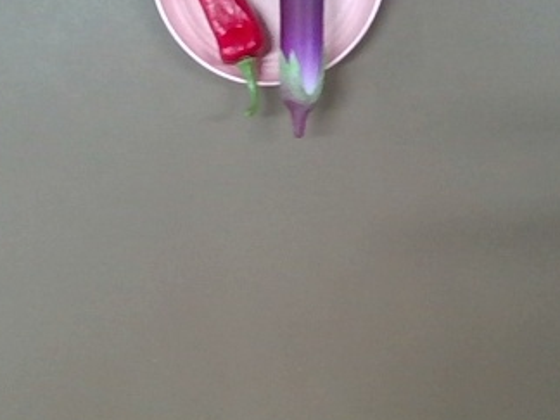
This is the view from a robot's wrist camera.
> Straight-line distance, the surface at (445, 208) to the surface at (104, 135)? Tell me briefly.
About 32.6cm, straight-line.
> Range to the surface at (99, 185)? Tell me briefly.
Around 64.4cm.
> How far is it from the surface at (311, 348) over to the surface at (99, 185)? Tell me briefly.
Around 26.2cm.
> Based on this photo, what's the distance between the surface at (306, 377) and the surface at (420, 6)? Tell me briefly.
Approximately 37.2cm.
